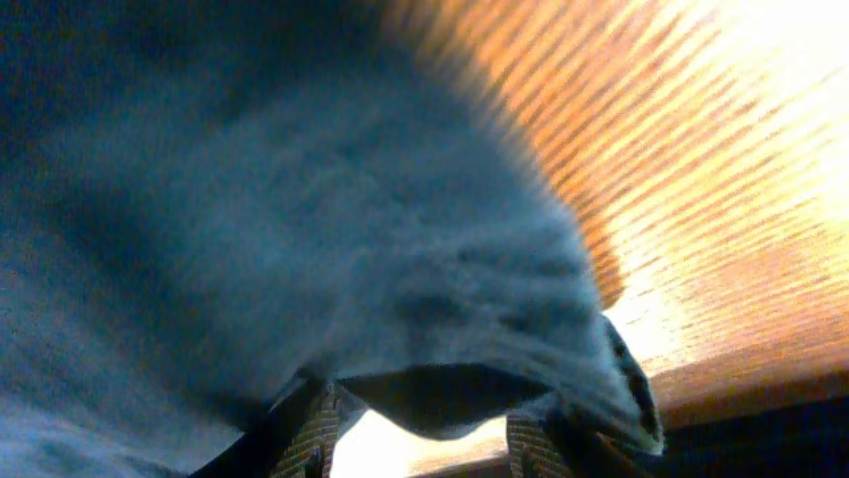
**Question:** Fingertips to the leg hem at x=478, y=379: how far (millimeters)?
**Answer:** 14

